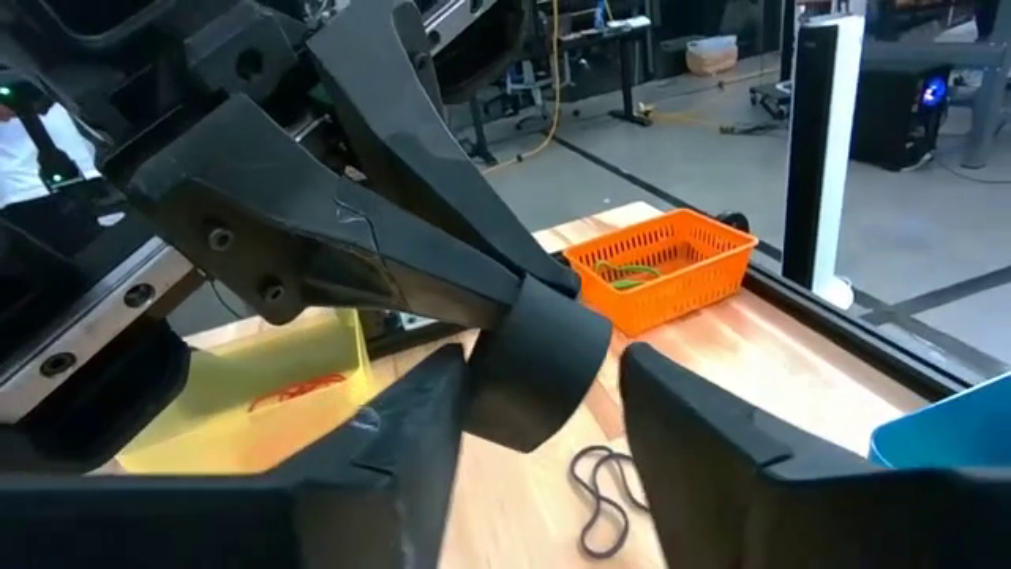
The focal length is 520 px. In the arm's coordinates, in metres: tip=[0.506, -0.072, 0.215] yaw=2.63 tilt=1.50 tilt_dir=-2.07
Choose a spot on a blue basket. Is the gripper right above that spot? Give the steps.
Blue basket: at (953, 435)
Where the gripper would land: (552, 367)
Error right in the picture: about 0.207 m
Error up in the picture: about 0.124 m (measured parallel to the ground, though from here the point appears below the landing spot)
Picture right, in the arm's axes = (cos(yaw), sin(yaw)) = (cos(2.63), sin(2.63)) = (-0.872, 0.490)
Picture up, in the arm's axes = (-sin(yaw), cos(yaw)) = (-0.490, -0.872)
Move = error right * picture right + error up * picture up = 0.207 * (-0.872, 0.490) + 0.124 * (-0.490, -0.872) = (-0.241, -0.007) m
New position = tip + move = (0.506, -0.072) + (-0.241, -0.007) = (0.265, -0.079) m
Length of the move = sqrt((-0.241)^2 + (-0.007)^2) = 0.241 m
Lined up (within 0.02 m)? 0.241 >= 0.02, so no
